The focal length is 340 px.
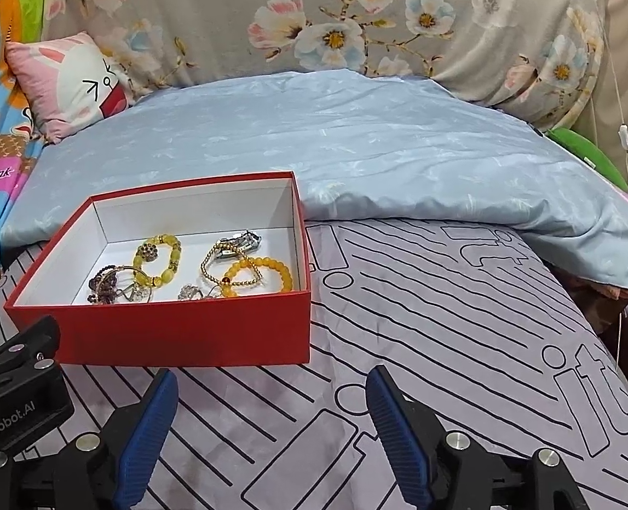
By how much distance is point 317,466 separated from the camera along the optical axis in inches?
6.54

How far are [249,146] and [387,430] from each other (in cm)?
47.5

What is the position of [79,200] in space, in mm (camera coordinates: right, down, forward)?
(-303, -81, 365)

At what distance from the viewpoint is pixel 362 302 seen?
27.6 cm

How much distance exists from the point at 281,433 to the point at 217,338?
0.236 feet

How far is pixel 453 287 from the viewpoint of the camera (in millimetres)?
293

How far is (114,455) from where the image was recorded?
0.060 meters

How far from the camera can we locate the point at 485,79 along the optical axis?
931 millimetres

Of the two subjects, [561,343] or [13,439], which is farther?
[561,343]

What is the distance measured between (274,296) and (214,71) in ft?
3.393

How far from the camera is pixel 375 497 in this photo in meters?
0.151

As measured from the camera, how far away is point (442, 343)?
24.1cm

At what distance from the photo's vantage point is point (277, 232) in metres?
0.362

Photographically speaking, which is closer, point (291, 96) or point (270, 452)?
point (270, 452)

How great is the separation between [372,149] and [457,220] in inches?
7.00

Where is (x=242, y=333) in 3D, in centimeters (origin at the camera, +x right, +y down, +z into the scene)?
(-4.4, 4.8, 20.2)

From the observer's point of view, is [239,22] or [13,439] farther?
[239,22]

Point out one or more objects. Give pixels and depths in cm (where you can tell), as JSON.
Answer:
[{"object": "box", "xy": [188, 332], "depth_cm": 19.7}, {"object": "orange bracelet", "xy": [259, 274]}]
